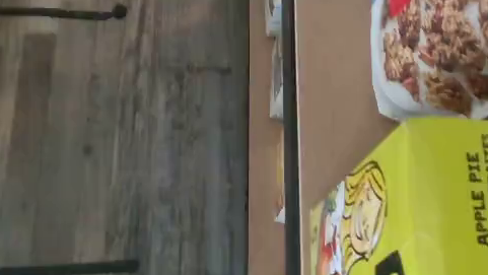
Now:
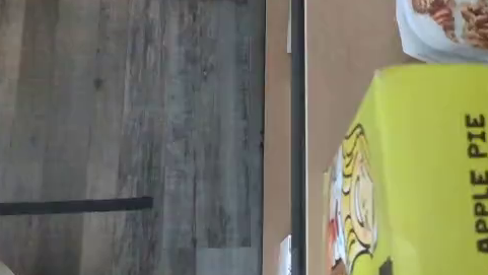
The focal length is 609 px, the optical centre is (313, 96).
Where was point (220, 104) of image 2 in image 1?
[205, 167]
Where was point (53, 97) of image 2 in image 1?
[43, 164]
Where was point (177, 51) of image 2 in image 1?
[164, 118]
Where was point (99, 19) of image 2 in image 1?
[90, 89]
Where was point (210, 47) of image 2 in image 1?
[196, 113]
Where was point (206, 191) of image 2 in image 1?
[191, 253]
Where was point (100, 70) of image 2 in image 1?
[90, 137]
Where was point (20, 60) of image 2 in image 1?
[12, 129]
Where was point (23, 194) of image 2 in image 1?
[12, 259]
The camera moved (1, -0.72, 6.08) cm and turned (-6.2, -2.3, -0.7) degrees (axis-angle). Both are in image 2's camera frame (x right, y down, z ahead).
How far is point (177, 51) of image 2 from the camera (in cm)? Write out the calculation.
In image 1: (164, 118)
Lens distortion: small
Without the rotation = (164, 118) rotated by (6.2, 2.3, 0.7) degrees = (190, 50)
Disparity in x = 190 - 177 = 13 px
Pixels from centre = 190 - 313 = -123 px
Depth = (focal length · move right - pixels from centre · move ahead) / disparity = (609 · 1 - (-123) · 6.08) / 13 = (609 - (-747.84)) / 13 = 1356.84 / 13 = 104.4 cm
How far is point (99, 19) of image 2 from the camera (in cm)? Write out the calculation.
In image 1: (90, 89)
Lens distortion: small
Without the rotation = (90, 89) rotated by (6.2, 2.3, 0.7) degrees = (116, 21)
Disparity in x = 116 - 99 = 17 px
Pixels from centre = 116 - 313 = -197 px
Depth = (focal length · move right - pixels from centre · move ahead) / disparity = (609 · 1 - (-197) · 6.08) / 17 = (609 - (-1197.76)) / 17 = 1806.76 / 17 = 106.3 cm
